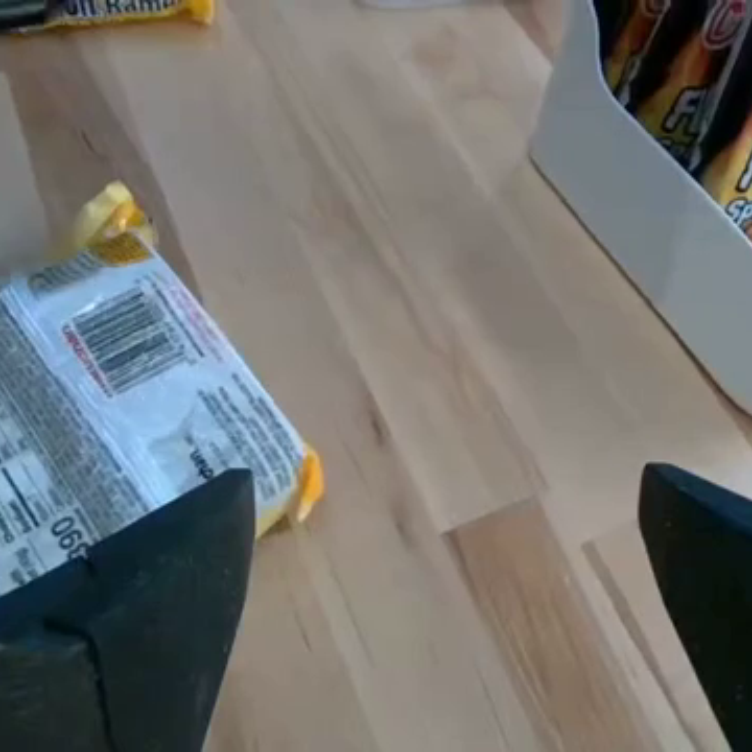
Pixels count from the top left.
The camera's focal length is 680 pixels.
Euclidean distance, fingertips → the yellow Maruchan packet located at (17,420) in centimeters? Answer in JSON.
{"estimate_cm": 13.0}

